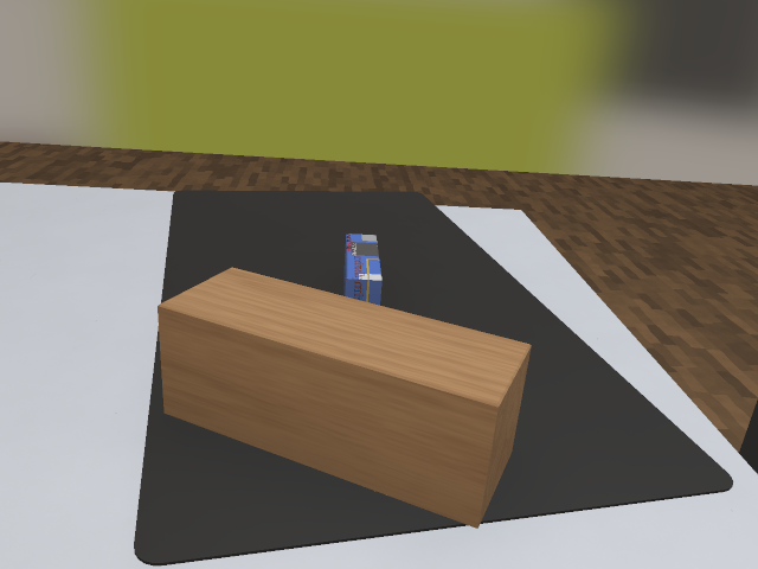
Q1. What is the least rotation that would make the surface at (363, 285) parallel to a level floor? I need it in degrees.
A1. 88

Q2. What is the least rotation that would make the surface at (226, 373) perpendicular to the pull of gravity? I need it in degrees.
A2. 90

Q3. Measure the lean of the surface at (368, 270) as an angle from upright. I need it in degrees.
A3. 90

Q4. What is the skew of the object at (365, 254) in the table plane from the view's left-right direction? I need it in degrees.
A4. 87

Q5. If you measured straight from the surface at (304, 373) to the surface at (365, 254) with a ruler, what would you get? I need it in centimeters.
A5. 18.5

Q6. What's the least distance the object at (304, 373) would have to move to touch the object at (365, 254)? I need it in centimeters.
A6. 7.9

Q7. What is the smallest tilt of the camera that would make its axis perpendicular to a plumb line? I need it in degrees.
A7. 23

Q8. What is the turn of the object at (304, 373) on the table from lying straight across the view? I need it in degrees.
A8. 24

